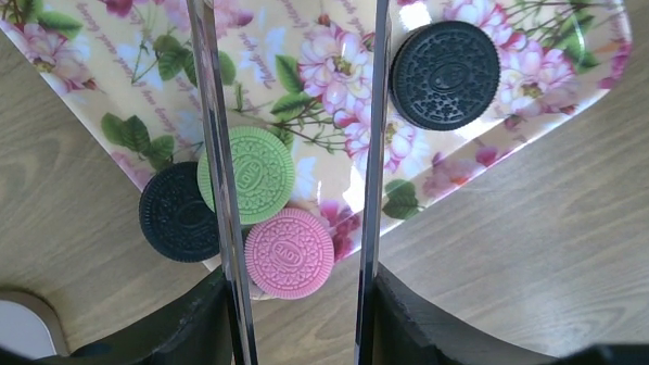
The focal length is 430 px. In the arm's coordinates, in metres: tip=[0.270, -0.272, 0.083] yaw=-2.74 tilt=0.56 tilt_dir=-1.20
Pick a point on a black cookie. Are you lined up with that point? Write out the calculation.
Black cookie: pixel (445, 70)
Spot straight below the gripper: (299, 218)
Offset right in the image ~ 0.063 m
Offset up in the image ~ 0.067 m
Image right, in the arm's axes = (cos(yaw), sin(yaw)) = (cos(-2.74), sin(-2.74)) = (-0.920, -0.391)
Image up, in the arm's axes = (-sin(yaw), cos(yaw)) = (0.391, -0.920)
Move = offset right * image right + offset up * image up = 0.063 * (-0.920, -0.391) + 0.067 * (0.391, -0.920) = (-0.032, -0.086) m
Target = tip + move = (0.270, -0.272) + (-0.032, -0.086) = (0.238, -0.358) m
Length of the move = sqrt((-0.032)**2 + (-0.086)**2) = 0.092 m
Lined up (within 0.02 m)? 0.092 >= 0.02, so no
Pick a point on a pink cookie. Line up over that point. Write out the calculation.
Pink cookie: pixel (288, 247)
Spot straight below the gripper: (299, 218)
Offset right in the image ~ -0.006 m
Offset up in the image ~ -0.014 m
Image right, in the arm's axes = (cos(yaw), sin(yaw)) = (cos(-2.74), sin(-2.74)) = (-0.920, -0.391)
Image up, in the arm's axes = (-sin(yaw), cos(yaw)) = (0.391, -0.920)
Move = offset right * image right + offset up * image up = -0.006 * (-0.920, -0.391) + (-0.014) * (0.391, -0.920) = (0.000, 0.015) m
Target = tip + move = (0.270, -0.272) + (0.000, 0.015) = (0.270, -0.257) m
Length of the move = sqrt(0.000**2 + 0.015**2) = 0.015 m
Already lined up (within 0.02 m)? 0.015 < 0.02, so yes
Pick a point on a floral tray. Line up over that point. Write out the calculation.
Floral tray: pixel (100, 24)
Spot straight below the gripper: (299, 218)
Offset right in the image ~ -0.086 m
Offset up in the image ~ 0.087 m
Image right, in the arm's axes = (cos(yaw), sin(yaw)) = (cos(-2.74), sin(-2.74)) = (-0.920, -0.391)
Image up, in the arm's axes = (-sin(yaw), cos(yaw)) = (0.391, -0.920)
Move = offset right * image right + offset up * image up = -0.086 * (-0.920, -0.391) + 0.087 * (0.391, -0.920) = (0.113, -0.046) m
Target = tip + move = (0.270, -0.272) + (0.113, -0.046) = (0.383, -0.318) m
Length of the move = sqrt(0.113**2 + (-0.046)**2) = 0.122 m
Already lined up (within 0.02 m)? 0.122 >= 0.02, so no
